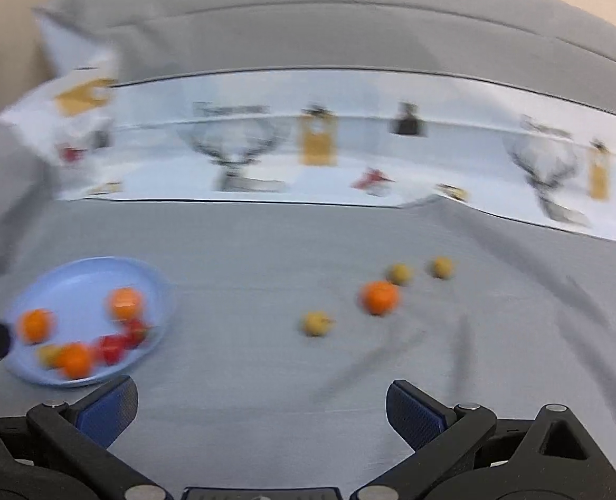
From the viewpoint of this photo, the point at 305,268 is 19 inches away.
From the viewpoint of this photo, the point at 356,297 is 17 inches away.
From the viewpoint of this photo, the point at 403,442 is 11 inches away.
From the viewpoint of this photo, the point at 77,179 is 24 inches away.
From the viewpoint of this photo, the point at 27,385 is 11 inches away.
